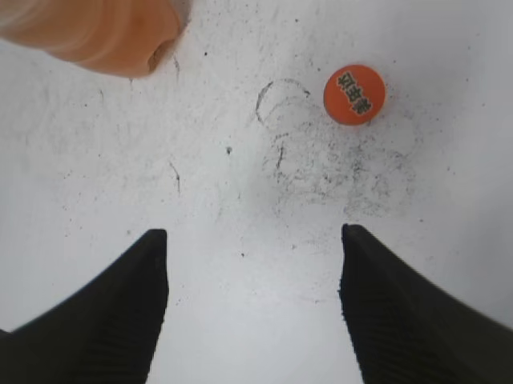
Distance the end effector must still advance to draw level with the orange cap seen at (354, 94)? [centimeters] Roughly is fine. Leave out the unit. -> 9
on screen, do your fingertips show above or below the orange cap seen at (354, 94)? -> below
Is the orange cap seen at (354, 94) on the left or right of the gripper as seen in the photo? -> right
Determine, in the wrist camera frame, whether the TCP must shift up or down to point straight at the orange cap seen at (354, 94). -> up
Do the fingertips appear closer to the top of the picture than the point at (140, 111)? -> no
